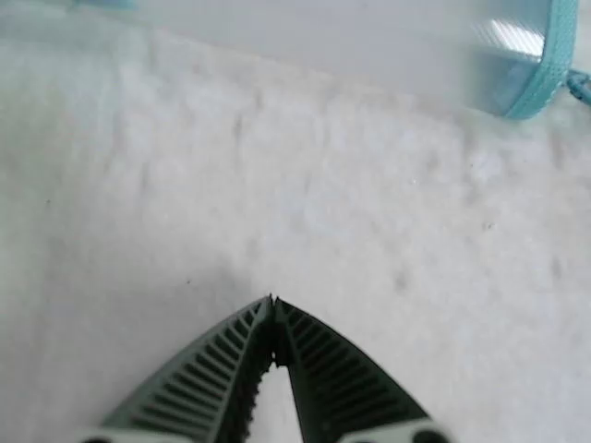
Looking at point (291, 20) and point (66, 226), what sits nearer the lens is point (66, 226).
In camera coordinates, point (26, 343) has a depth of 15.5 cm.
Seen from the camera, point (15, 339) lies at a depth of 15.4 cm.
